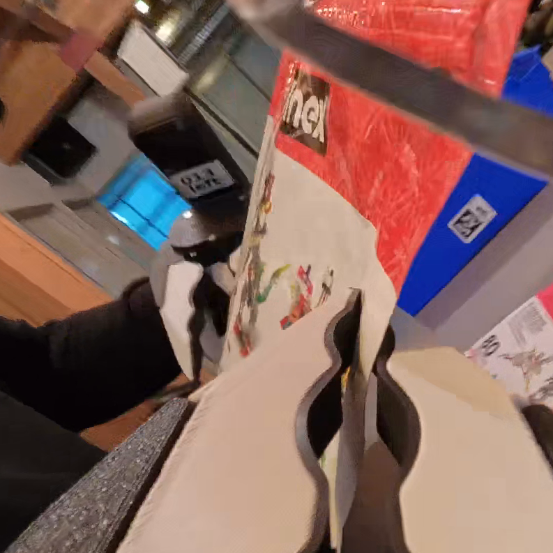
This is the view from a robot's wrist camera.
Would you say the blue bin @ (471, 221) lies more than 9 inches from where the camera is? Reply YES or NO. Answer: YES
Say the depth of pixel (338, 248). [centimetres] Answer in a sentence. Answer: Pixel (338, 248) appears at a camera distance of 14.3 centimetres.
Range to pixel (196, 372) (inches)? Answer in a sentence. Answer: The distance from the camera to pixel (196, 372) is 13.4 inches.
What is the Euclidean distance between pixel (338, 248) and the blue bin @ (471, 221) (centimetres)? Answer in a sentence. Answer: Measured in 3D, the distance from pixel (338, 248) to the blue bin @ (471, 221) is 44.0 centimetres.
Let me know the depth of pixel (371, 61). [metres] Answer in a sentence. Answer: Pixel (371, 61) has a depth from the camera of 0.079 metres.
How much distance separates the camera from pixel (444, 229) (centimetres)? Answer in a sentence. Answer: The distance from the camera to pixel (444, 229) is 54.3 centimetres.
